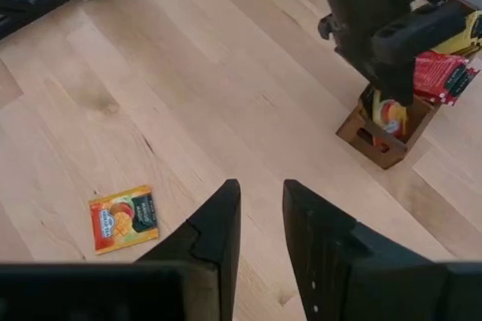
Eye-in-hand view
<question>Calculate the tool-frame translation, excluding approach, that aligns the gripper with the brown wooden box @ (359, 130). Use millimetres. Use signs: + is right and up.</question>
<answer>[137, -72]</answer>
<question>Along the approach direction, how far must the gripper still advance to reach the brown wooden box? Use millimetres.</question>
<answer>279</answer>
